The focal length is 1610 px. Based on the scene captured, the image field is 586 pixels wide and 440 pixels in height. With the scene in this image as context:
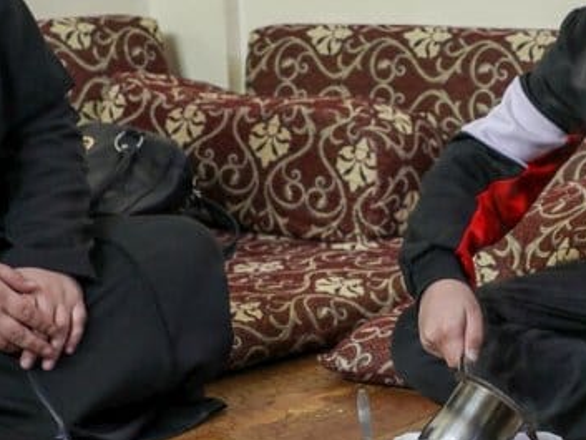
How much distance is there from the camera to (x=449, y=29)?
364cm

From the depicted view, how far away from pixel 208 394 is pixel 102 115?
1173 mm

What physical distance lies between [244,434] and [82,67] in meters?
1.54

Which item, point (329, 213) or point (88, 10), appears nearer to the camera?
point (329, 213)

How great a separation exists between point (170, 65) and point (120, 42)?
352 mm

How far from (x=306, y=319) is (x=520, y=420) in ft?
3.67

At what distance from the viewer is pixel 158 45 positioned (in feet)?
13.5

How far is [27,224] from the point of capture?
8.58 feet

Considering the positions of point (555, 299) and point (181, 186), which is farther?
point (181, 186)

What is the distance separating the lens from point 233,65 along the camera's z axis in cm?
425

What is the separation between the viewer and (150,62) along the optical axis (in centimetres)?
406

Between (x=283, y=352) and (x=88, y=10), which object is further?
(x=88, y=10)

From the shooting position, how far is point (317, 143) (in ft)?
11.5

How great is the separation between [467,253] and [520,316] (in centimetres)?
16

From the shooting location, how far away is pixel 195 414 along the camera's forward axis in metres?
2.64

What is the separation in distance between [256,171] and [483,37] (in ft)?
1.92

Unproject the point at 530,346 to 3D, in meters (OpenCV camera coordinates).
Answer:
(0.36, 0.19, 2.44)

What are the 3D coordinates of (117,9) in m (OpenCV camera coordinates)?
(-0.46, -0.56, 4.29)

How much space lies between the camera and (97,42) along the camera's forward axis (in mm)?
3941

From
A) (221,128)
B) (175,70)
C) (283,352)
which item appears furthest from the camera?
(175,70)

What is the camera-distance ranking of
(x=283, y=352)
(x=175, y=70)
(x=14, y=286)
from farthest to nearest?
(x=175, y=70), (x=283, y=352), (x=14, y=286)

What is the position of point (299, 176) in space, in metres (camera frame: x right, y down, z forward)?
(0.01, -0.09, 3.52)

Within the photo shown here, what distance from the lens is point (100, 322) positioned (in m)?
2.56
